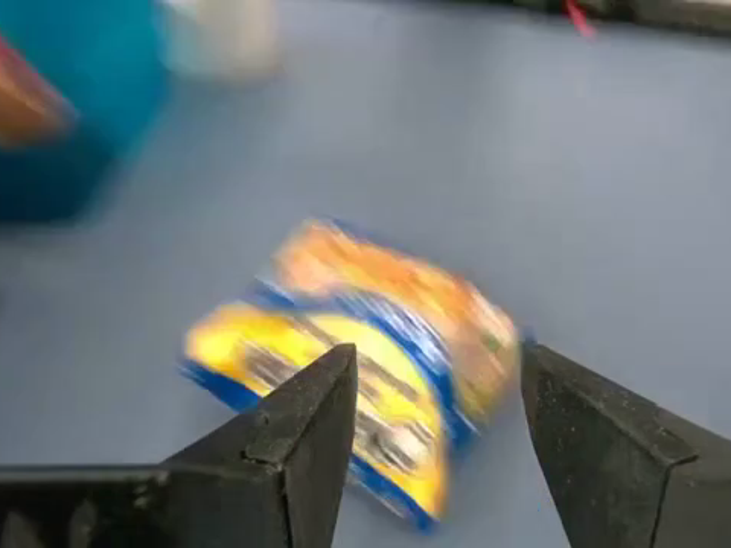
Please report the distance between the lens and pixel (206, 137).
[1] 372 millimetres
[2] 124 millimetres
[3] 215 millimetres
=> [1]
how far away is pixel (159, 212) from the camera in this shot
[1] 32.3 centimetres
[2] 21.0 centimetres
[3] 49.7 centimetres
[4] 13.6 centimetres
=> [1]
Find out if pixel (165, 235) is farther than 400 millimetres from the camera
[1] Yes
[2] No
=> [2]
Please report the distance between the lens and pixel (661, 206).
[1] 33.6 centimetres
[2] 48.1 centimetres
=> [1]
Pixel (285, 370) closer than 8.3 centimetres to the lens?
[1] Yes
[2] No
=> [2]
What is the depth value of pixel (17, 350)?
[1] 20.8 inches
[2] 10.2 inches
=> [2]
